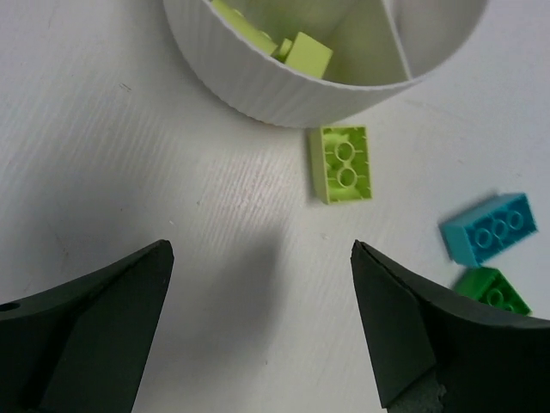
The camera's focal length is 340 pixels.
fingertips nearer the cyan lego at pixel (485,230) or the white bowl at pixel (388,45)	The white bowl.
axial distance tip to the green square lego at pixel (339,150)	3.4 inches.
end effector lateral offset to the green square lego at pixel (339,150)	Right: 1.8 inches.
